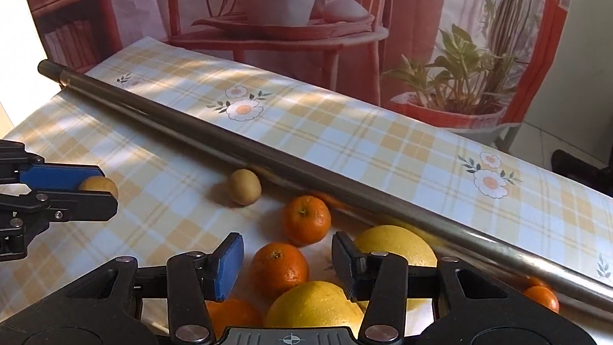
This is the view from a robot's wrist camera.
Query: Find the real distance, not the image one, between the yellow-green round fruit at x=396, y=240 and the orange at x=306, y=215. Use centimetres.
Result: 6.8 cm.
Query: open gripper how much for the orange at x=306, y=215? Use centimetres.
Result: 3.3 cm.
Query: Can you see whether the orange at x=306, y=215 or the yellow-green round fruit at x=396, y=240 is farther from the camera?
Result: The orange.
